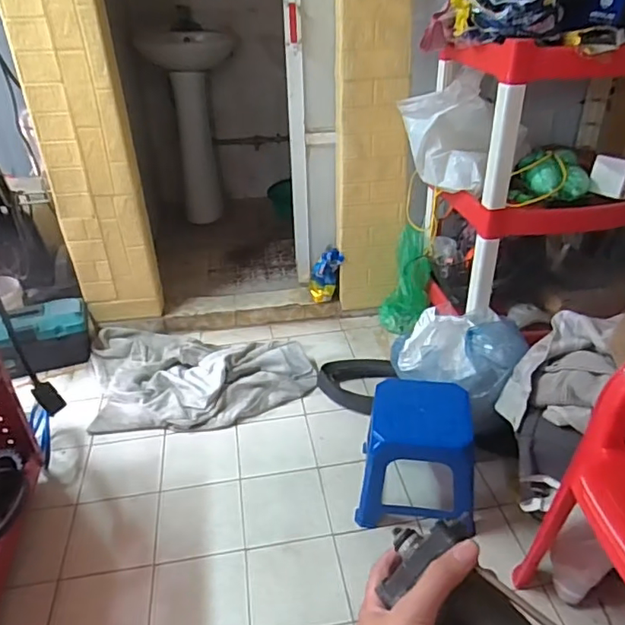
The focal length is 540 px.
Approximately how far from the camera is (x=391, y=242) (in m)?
1.77

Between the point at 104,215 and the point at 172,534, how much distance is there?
92.2 centimetres

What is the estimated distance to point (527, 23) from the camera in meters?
1.07

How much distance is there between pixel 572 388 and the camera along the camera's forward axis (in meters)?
1.06

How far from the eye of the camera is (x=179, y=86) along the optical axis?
7.106ft

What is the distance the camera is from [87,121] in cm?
143.6

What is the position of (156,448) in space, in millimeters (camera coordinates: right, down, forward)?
(-415, 361, 1443)

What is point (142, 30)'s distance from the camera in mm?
2072

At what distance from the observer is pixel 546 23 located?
1.07 m

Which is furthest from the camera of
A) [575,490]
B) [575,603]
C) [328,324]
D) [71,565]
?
[328,324]

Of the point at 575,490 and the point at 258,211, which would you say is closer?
the point at 575,490

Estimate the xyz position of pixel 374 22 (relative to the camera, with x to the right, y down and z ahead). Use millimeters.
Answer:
(158, -741, 1386)

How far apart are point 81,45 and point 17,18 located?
143 mm

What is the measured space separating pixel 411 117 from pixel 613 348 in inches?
27.83

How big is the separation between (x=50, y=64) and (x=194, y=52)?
909mm

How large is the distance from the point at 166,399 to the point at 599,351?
1.09m

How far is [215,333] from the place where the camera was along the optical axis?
1.85 meters

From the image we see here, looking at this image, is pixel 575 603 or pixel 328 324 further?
pixel 328 324

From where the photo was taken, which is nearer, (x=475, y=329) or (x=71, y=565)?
(x=71, y=565)

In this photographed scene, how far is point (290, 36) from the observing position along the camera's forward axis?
4.869ft

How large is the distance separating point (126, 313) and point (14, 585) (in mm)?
861

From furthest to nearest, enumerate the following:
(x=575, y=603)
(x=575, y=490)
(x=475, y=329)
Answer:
(x=475, y=329)
(x=575, y=603)
(x=575, y=490)

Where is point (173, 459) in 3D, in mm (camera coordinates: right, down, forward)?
(-362, 383, 1415)
